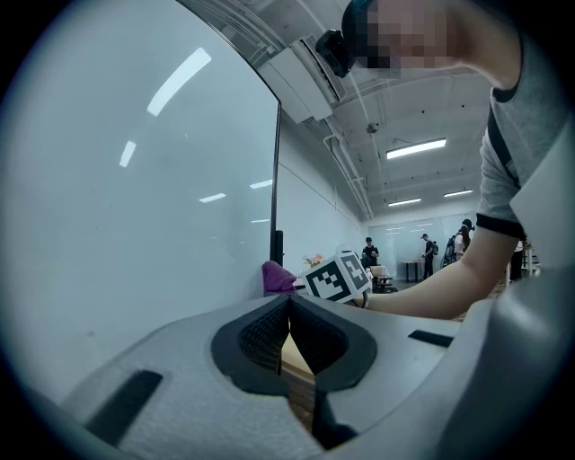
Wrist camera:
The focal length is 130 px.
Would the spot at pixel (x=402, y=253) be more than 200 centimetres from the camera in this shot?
Yes
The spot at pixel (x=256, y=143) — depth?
32.4 centimetres
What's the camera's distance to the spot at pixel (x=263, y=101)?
36.6 centimetres
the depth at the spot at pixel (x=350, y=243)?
355.7 centimetres
